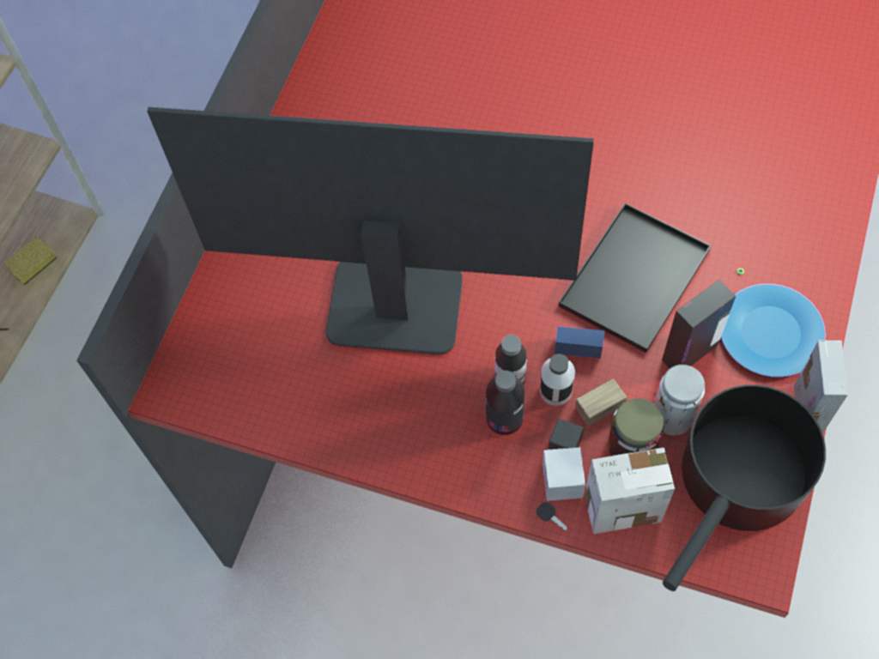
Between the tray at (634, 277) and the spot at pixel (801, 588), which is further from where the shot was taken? the spot at pixel (801, 588)
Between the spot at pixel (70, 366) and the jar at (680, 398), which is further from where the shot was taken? the spot at pixel (70, 366)
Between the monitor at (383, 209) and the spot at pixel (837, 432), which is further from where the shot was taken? the spot at pixel (837, 432)
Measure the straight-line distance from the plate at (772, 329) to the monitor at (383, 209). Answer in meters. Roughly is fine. 0.7 m
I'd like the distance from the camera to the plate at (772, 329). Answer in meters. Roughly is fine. 2.0 m
